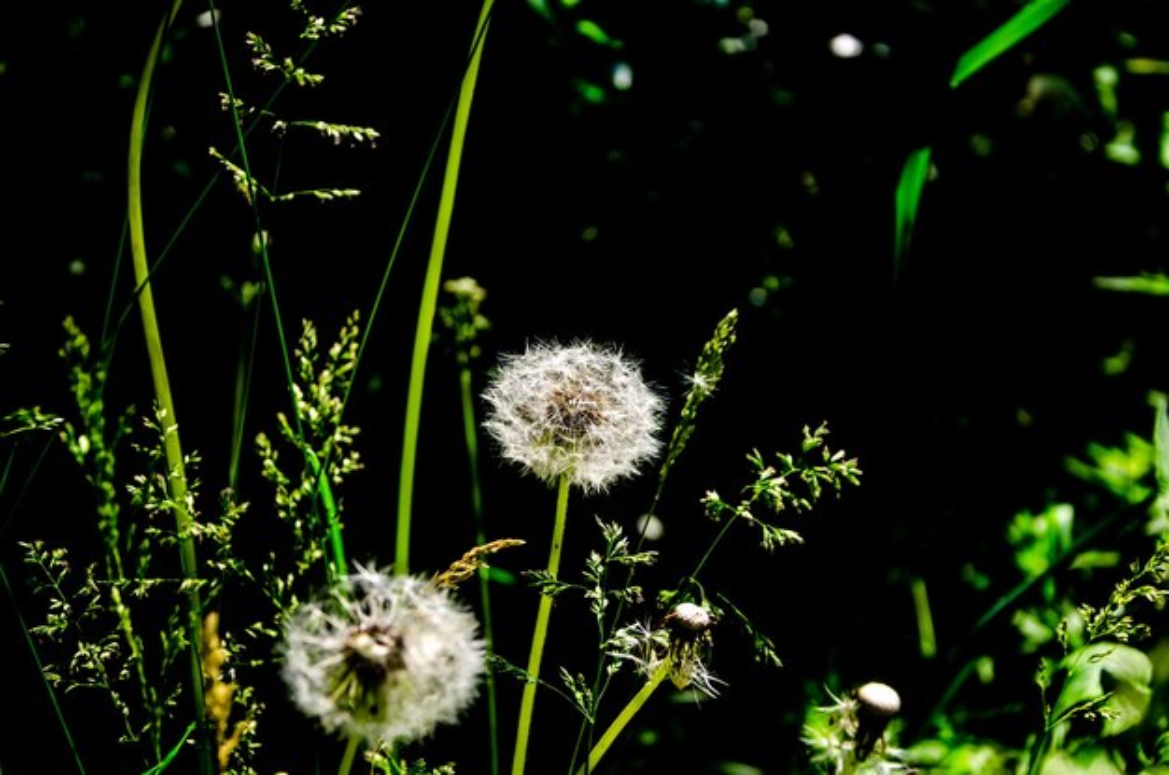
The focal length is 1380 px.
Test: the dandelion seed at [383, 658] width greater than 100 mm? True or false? False.
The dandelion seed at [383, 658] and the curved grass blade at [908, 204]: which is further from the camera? curved grass blade
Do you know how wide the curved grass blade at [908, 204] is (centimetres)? 0.7
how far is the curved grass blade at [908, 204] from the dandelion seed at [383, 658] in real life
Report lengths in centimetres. 22.4
